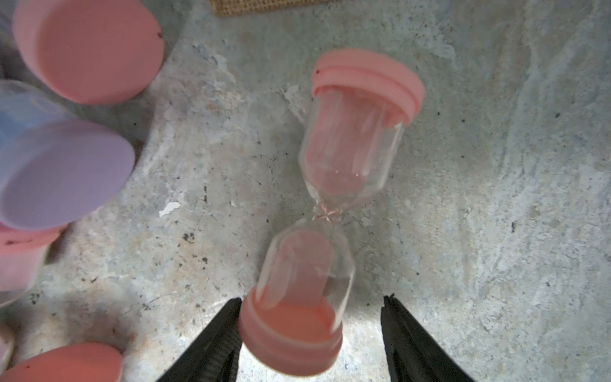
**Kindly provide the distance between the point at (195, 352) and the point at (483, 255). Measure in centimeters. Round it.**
Around 14 cm, point to point.

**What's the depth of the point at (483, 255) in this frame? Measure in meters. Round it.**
0.12 m, roughly.

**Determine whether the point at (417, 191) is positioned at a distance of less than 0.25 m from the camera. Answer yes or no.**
Yes

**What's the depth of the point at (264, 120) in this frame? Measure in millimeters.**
107 mm from the camera.

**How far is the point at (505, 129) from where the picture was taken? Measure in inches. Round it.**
Somewhere near 4 in.

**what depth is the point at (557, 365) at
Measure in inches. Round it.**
Maybe 5 in.

